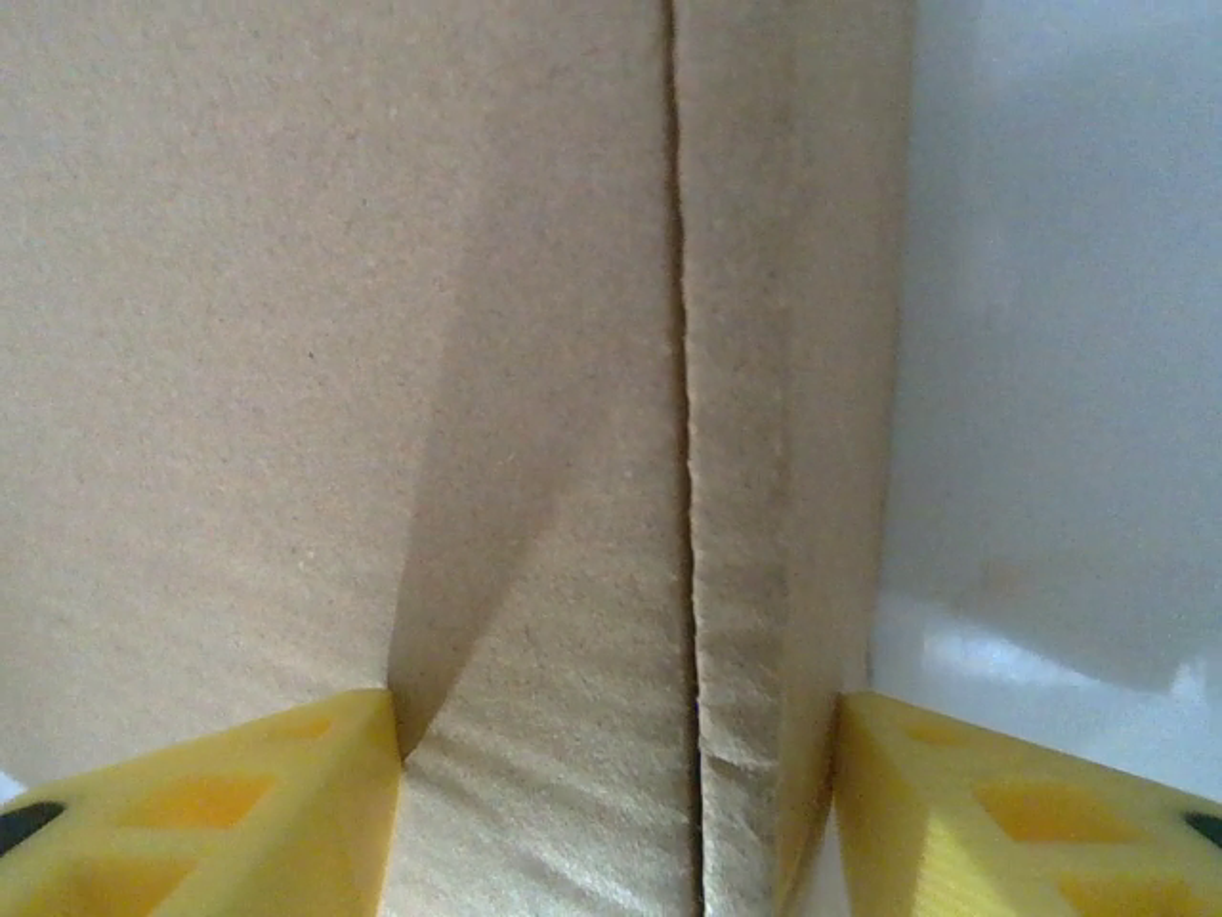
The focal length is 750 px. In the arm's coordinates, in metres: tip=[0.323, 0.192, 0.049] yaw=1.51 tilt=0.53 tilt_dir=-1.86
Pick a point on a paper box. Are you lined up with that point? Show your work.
Paper box: at (287, 383)
Where the gripper would land: (618, 726)
Offset right in the image ≈ -0.041 m
Offset up in the image ≈ 0.041 m
Image right, in the arm's axes = (cos(yaw), sin(yaw)) = (cos(1.51), sin(1.51)) = (0.061, 0.998)
Image up, in the arm's axes = (-sin(yaw), cos(yaw)) = (-0.998, 0.061)
Move = offset right × image right + offset up × image up = -0.041 × (0.061, 0.998) + 0.041 × (-0.998, 0.061) = (-0.043, -0.038) m
Goal = tip + move = (0.323, 0.192) + (-0.043, -0.038) = (0.280, 0.154) m
Length of the move = √((-0.043)² + (-0.038)²) = 0.057 m
Lined up (within 0.02 m)? 0.057 ≥ 0.02, so no
